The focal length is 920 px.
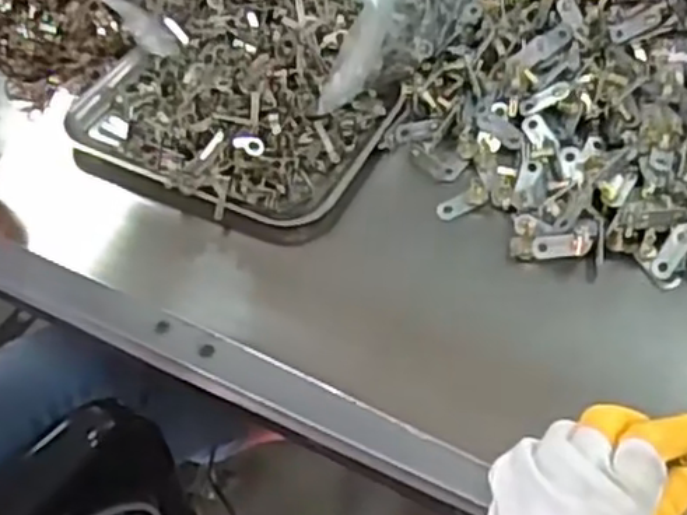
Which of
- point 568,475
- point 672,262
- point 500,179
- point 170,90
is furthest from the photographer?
point 170,90

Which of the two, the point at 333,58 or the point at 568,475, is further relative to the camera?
the point at 333,58

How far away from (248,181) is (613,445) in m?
0.272

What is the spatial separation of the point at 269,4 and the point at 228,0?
0.140 ft

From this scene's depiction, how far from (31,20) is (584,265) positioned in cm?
44.3

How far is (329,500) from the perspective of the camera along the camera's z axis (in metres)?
1.217

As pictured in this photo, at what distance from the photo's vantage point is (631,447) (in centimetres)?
39.7

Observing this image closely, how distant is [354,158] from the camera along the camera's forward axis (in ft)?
1.916

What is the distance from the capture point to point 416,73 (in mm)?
613

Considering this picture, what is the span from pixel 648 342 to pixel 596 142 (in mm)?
135

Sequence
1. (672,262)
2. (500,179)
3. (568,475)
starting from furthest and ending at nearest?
(500,179) > (672,262) > (568,475)

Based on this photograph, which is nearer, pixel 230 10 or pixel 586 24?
pixel 586 24

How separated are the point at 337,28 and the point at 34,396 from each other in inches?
14.34

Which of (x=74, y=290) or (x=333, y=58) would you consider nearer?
(x=74, y=290)

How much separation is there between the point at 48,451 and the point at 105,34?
31.6 cm

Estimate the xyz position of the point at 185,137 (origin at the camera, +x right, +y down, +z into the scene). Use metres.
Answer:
(-0.101, -0.077, 0.586)

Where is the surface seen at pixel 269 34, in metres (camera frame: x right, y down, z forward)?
(-0.051, -0.153, 0.623)

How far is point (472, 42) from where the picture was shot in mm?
610

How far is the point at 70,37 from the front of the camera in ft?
2.204

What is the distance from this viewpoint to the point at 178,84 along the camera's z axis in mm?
619

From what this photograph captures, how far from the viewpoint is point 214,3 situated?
679mm

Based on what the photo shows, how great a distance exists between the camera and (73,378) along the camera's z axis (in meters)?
0.733

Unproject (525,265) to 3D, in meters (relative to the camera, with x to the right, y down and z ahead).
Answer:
(0.104, 0.004, 0.526)
